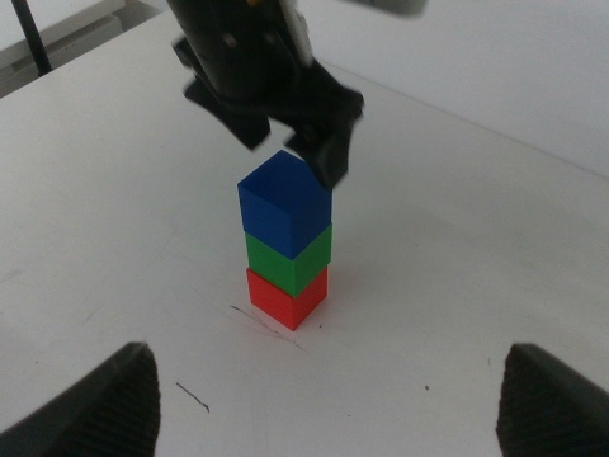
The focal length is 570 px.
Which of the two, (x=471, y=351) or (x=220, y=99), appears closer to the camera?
(x=220, y=99)

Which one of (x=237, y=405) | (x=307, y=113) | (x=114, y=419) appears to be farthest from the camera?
(x=237, y=405)

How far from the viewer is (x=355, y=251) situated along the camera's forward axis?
56.0 cm

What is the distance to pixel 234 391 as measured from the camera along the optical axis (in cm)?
46.6

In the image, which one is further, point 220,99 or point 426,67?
point 426,67

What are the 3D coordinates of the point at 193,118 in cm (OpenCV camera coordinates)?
(-13.4, -13.3, 69.4)

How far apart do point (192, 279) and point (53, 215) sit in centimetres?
17.5

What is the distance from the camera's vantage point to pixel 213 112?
0.41m

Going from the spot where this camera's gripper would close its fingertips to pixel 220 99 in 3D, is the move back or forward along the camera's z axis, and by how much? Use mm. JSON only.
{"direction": "forward", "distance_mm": 215}

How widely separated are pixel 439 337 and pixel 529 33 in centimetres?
32.4

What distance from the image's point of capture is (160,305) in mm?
521

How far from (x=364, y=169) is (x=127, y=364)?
55.4 centimetres

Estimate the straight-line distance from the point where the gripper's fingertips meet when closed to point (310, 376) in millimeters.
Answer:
368

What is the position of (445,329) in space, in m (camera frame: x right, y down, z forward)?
(0.124, 0.089, 0.506)

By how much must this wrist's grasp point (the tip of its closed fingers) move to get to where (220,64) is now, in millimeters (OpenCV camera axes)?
(-51, -118, 186)

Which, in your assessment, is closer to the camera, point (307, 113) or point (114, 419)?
point (114, 419)

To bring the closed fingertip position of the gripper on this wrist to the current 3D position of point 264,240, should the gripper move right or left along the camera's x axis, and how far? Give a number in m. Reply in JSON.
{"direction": "left", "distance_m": 0.035}

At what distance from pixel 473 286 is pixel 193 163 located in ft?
1.07

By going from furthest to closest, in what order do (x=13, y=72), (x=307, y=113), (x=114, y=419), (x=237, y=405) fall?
(x=13, y=72) → (x=237, y=405) → (x=307, y=113) → (x=114, y=419)

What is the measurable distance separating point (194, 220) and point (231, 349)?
0.514 feet

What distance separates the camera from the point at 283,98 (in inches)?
12.94

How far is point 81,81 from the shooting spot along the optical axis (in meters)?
0.74

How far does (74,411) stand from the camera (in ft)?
0.28

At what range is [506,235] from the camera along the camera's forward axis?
574mm

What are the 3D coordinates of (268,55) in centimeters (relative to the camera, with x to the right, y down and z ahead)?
(-1.9, -9.2, 30.5)

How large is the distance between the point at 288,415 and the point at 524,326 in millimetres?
223

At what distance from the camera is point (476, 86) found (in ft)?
2.19
